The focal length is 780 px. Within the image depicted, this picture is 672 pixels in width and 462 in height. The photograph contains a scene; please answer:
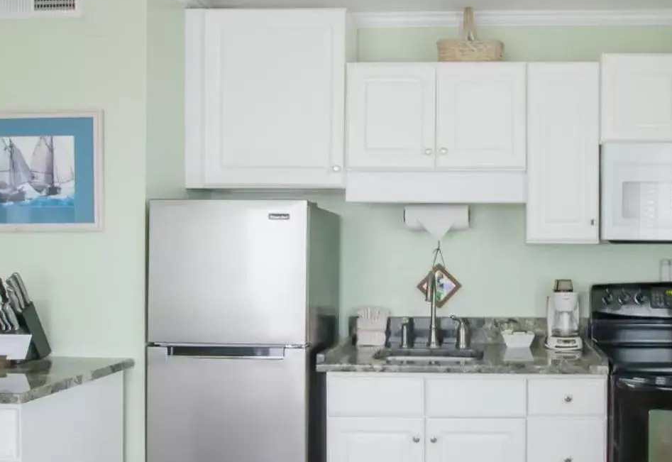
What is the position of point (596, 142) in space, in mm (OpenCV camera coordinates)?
(1070, -363, 3136)

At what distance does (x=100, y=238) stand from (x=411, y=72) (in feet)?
4.56

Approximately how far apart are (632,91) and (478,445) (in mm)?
1552

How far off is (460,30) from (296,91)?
842 millimetres

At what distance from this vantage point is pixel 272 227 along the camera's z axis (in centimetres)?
288

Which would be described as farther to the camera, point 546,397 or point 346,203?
point 346,203

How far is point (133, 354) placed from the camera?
297cm

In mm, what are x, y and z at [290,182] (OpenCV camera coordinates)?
(-179, -196, 3225)

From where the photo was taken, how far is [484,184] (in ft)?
10.5

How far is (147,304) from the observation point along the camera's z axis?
2.95 metres

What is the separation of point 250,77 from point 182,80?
29 centimetres

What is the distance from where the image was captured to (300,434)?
9.33ft

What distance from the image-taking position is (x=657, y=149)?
307cm

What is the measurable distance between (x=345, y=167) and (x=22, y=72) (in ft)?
4.15

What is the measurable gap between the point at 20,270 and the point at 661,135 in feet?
8.40

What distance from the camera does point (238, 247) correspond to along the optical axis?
9.50ft

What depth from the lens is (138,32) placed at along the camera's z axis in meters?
3.00

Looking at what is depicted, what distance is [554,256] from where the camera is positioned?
11.4 ft

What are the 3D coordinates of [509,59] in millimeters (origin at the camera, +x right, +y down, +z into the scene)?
(785, -771, 3500)

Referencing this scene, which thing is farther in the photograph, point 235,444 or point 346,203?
point 346,203
